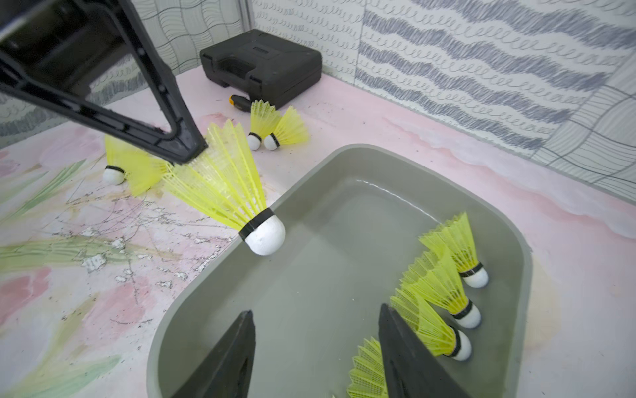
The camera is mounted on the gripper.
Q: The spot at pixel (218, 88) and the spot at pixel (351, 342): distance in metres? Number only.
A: 0.561
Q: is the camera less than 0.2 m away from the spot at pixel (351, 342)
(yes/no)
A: No
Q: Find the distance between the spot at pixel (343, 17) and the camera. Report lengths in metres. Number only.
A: 0.515
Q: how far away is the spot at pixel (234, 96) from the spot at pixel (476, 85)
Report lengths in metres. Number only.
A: 0.485
